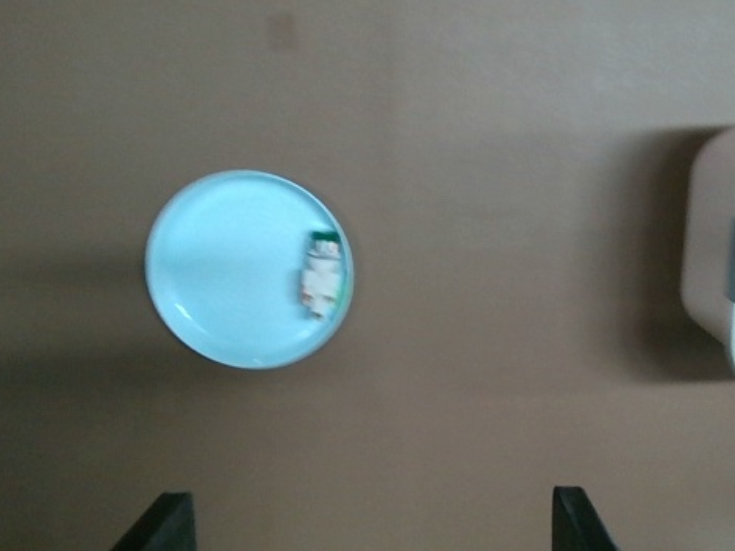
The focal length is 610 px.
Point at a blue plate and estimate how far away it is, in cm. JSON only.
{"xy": [224, 274], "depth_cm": 57.1}
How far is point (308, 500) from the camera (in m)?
0.626
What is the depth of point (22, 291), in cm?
56.4
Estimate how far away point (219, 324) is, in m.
0.579
